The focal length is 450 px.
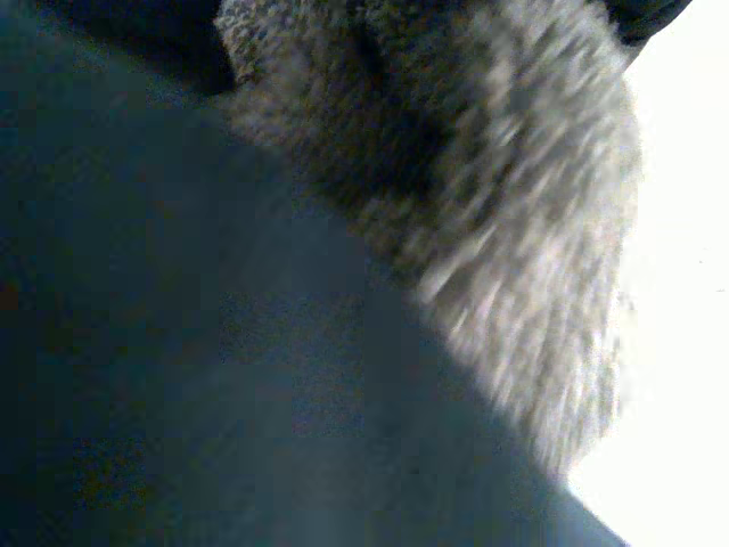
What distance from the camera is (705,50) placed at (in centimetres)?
57.7

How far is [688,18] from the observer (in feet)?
1.941

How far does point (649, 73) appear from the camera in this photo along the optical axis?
1.901 ft

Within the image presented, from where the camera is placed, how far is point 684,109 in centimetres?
55.7

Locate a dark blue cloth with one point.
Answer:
(206, 377)

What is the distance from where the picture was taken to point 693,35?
586 millimetres

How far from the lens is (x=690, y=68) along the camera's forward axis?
0.573m

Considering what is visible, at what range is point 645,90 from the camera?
1.882ft

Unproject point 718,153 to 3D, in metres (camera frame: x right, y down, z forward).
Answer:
(0.428, -0.140, 0.532)

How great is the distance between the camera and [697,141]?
54.2 centimetres
